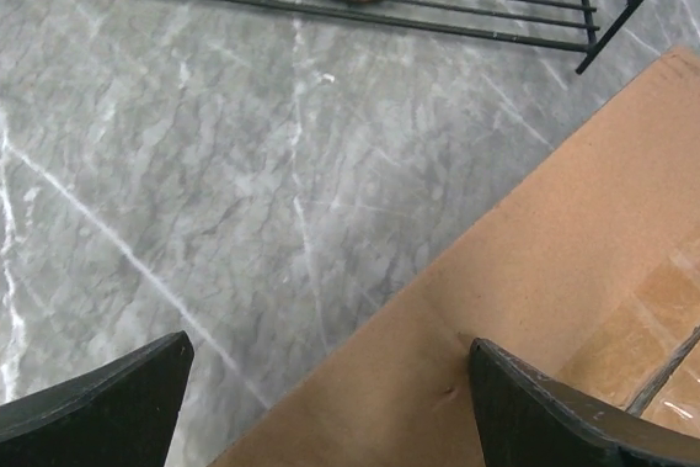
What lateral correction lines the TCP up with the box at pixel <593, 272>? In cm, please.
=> 8.9 cm right
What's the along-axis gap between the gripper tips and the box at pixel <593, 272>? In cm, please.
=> 2.6 cm
